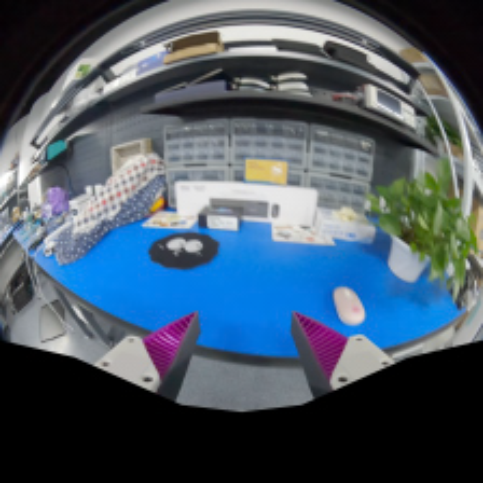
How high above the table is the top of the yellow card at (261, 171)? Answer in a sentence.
Measured up from the table, the highest point of the yellow card at (261, 171) is at 221 mm.
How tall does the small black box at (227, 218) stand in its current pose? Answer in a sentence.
As it sits, the small black box at (227, 218) is 54 mm tall.
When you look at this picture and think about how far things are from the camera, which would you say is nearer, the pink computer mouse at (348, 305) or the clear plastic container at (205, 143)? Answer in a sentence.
Of the two, the pink computer mouse at (348, 305) and the clear plastic container at (205, 143), the one nearest the camera is the pink computer mouse.
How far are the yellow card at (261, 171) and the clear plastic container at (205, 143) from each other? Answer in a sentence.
The estimated distance from the clear plastic container at (205, 143) to the yellow card at (261, 171) is 258 mm.
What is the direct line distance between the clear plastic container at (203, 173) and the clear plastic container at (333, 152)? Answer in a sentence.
The real-world distance between the clear plastic container at (203, 173) and the clear plastic container at (333, 152) is approximately 518 mm.
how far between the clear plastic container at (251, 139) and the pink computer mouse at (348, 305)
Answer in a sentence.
The straight-line distance between the clear plastic container at (251, 139) and the pink computer mouse at (348, 305) is 617 mm.
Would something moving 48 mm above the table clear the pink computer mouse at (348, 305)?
yes
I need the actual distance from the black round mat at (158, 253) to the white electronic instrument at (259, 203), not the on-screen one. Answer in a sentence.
distance from the black round mat at (158, 253) to the white electronic instrument at (259, 203) is roughly 388 mm
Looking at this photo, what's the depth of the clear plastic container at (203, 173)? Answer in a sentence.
The depth of the clear plastic container at (203, 173) is 722 mm.
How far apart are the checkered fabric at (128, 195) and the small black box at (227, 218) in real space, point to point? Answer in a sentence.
The segment joining the checkered fabric at (128, 195) and the small black box at (227, 218) has a length of 440 mm.
